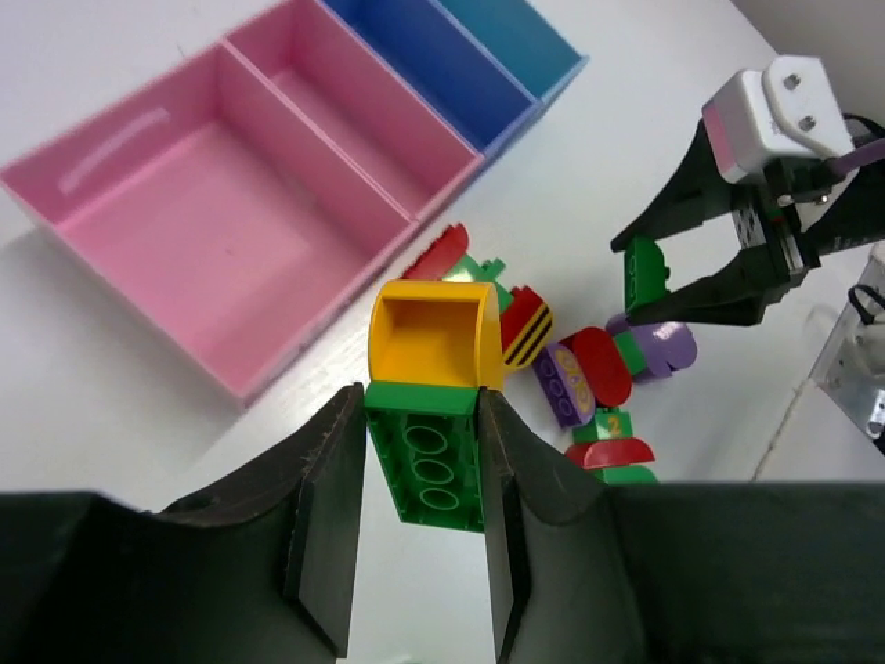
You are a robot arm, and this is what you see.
The purple brick at (563, 383) length?
(1) 1.6cm
(2) 6.1cm
(3) 3.1cm
(4) 0.8cm
Answer: (2) 6.1cm
Could you tell me the width of the purple brick at (563, 383)?
(1) 3.4cm
(2) 6.7cm
Answer: (1) 3.4cm
The green square plastic brick at (422, 425) or the small green brick at (610, 422): which one is nearer the camera?
(1) the green square plastic brick
(2) the small green brick
Answer: (1) the green square plastic brick
